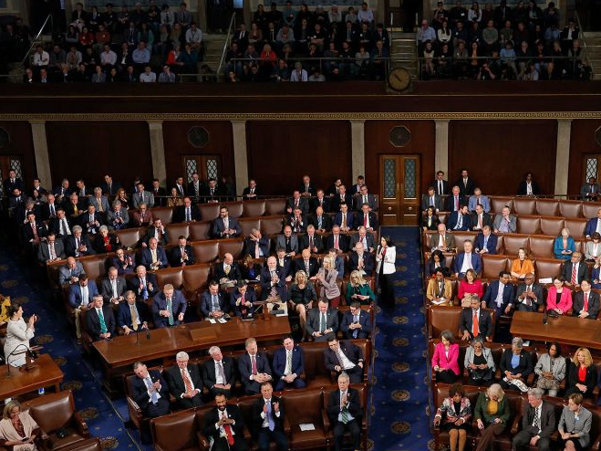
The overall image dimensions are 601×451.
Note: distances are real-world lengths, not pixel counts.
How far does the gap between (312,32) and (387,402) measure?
10.6 metres

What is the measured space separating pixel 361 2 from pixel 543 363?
13.1m

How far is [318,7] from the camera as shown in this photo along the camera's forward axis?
20.3 metres

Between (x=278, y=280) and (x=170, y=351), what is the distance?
2.53 meters

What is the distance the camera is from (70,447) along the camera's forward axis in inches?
325

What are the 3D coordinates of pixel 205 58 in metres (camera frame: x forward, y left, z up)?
(19.86, 2.28, 4.05)

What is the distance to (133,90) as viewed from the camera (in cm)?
1758

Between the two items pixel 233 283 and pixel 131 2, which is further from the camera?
pixel 131 2

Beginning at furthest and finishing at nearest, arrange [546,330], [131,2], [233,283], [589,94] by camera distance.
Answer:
[131,2] > [589,94] > [233,283] > [546,330]

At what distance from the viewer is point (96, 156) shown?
18.3 m

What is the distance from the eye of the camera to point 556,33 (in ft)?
57.7

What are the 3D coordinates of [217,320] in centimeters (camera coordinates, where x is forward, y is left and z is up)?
(1103, 110, -128)

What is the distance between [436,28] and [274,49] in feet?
12.1

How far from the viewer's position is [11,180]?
58.0 feet

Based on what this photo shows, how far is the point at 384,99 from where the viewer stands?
55.5ft

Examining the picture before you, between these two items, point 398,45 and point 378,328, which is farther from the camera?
point 398,45

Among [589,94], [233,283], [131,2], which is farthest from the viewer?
[131,2]

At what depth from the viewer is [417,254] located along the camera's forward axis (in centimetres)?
1523

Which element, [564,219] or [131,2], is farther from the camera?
[131,2]

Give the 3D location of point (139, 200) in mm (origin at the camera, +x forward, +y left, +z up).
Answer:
(16242, 3140, 498)

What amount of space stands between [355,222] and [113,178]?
20.4 ft

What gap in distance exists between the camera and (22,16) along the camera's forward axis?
2126 cm

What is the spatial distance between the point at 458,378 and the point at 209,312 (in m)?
3.71
